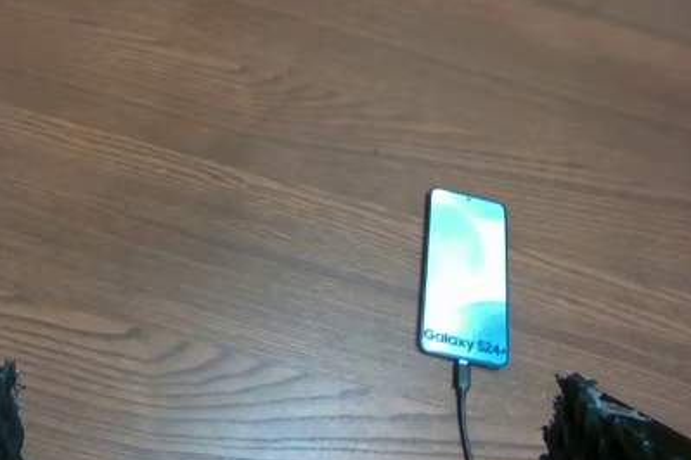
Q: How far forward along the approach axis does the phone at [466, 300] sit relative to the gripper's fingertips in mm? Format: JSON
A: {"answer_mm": 324}
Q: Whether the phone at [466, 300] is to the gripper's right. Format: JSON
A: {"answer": true}
